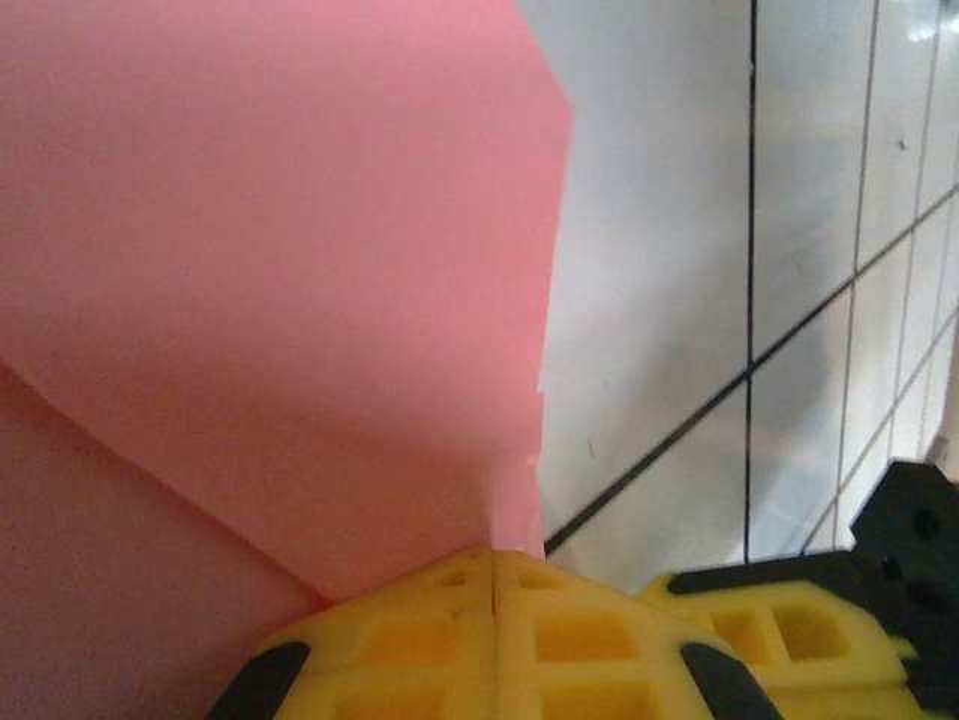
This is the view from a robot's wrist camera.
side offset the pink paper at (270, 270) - Left 0.023 meters.
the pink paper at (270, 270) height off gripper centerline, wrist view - Up 0.053 meters.
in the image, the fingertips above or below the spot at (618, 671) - Above.
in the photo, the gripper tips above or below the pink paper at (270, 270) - Below.
